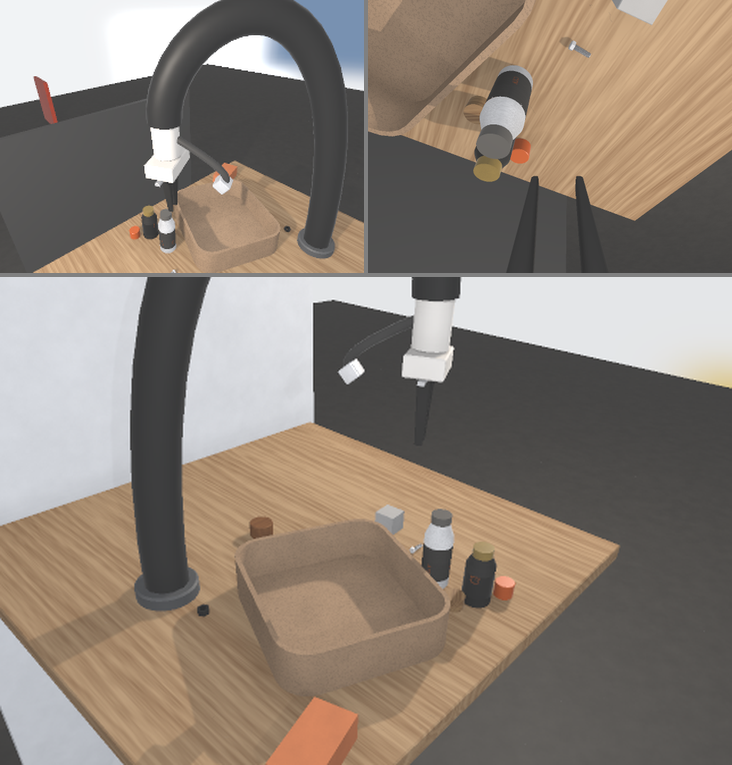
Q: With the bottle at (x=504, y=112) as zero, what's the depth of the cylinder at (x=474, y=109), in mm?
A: Compared with the bottle at (x=504, y=112), the cylinder at (x=474, y=109) is farther from the lens by 87 mm.
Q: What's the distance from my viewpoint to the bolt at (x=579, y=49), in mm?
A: Along the camera's viewing axis, the bolt at (x=579, y=49) is 277 mm out.
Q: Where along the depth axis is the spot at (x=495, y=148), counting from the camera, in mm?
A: As far as I can tell, the spot at (x=495, y=148) is 224 mm from the camera.
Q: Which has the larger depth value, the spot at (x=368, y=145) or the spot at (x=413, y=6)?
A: From the camera's viewpoint, the farther of the spot at (x=368, y=145) and the spot at (x=413, y=6) is the spot at (x=368, y=145).
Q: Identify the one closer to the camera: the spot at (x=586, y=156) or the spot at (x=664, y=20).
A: For the spot at (x=586, y=156) versus the spot at (x=664, y=20), closer to the camera is the spot at (x=664, y=20).
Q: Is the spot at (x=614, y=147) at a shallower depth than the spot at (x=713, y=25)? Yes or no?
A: no
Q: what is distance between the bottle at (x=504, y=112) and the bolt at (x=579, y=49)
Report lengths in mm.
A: The actual distance between the bottle at (x=504, y=112) and the bolt at (x=579, y=49) is close to 112 mm.
